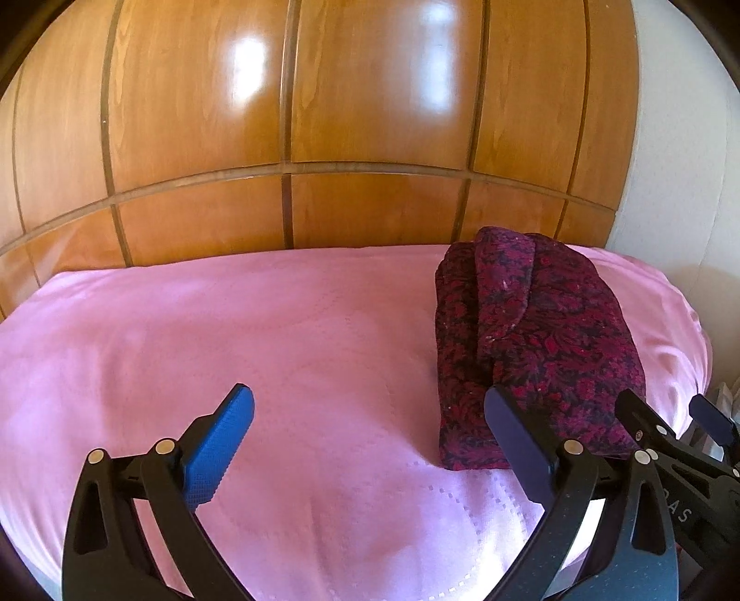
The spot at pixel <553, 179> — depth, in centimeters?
63.3 centimeters
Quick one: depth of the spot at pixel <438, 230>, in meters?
0.667 meters
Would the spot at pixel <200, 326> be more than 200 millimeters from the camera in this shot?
yes
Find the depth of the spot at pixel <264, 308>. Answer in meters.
0.366 meters
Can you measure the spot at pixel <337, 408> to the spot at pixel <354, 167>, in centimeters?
46.7 centimeters
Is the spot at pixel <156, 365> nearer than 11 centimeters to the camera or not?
no
